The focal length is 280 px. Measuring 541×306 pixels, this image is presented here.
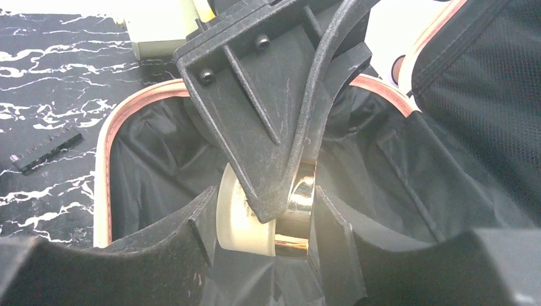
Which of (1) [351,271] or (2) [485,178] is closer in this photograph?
(1) [351,271]

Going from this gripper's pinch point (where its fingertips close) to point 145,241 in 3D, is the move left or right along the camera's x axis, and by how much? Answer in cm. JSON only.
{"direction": "left", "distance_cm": 3.2}

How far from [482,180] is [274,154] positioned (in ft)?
1.098

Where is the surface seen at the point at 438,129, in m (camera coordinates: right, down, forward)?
(0.232, -0.037, 0.379)

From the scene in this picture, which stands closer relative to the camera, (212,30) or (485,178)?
(212,30)

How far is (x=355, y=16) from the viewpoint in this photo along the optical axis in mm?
120

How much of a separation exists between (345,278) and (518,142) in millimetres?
360

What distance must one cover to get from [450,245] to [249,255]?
0.277 metres

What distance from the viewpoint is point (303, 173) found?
0.447 feet

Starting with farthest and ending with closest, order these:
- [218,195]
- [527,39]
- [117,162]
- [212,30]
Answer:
[527,39], [117,162], [218,195], [212,30]

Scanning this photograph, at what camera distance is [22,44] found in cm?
44.7

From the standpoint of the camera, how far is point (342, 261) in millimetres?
87

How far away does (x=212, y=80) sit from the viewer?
0.413ft

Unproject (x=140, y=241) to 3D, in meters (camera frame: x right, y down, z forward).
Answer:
(-0.035, 0.023, 0.074)

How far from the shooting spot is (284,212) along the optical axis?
0.126m

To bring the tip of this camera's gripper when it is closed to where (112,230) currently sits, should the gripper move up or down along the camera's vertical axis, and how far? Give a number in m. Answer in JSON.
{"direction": "down", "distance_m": 0.042}

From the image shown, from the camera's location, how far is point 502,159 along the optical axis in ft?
1.090

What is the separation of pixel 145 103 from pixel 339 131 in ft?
0.961

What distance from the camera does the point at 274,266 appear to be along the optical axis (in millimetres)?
308

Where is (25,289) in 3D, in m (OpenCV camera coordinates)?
(-0.030, 0.017, 0.034)

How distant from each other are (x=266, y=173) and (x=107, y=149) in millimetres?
201

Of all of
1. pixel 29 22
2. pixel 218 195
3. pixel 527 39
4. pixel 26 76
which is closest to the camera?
pixel 218 195

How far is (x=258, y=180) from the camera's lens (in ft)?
0.407

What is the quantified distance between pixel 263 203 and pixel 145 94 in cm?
23.6

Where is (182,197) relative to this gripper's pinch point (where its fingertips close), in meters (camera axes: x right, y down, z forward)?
(-0.086, 0.023, 0.125)

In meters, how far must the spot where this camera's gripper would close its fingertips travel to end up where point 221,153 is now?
0.237

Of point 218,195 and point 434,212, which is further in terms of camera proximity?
point 434,212
